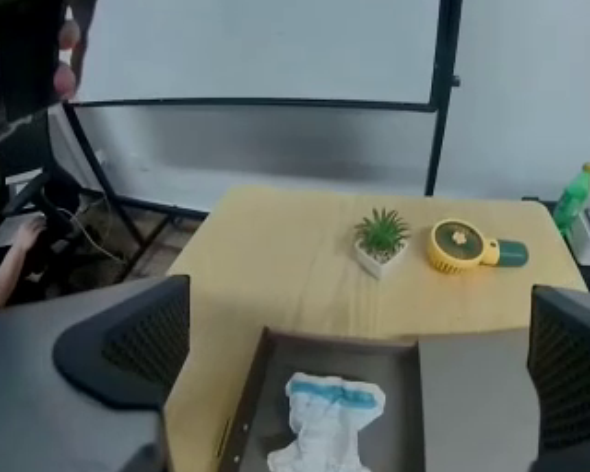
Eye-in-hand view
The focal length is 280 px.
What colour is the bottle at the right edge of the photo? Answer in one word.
Green
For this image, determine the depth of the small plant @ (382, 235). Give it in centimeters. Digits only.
34.5
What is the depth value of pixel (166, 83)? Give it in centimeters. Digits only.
63.8
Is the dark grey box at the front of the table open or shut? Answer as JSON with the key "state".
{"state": "open"}
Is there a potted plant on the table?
Yes, there is.
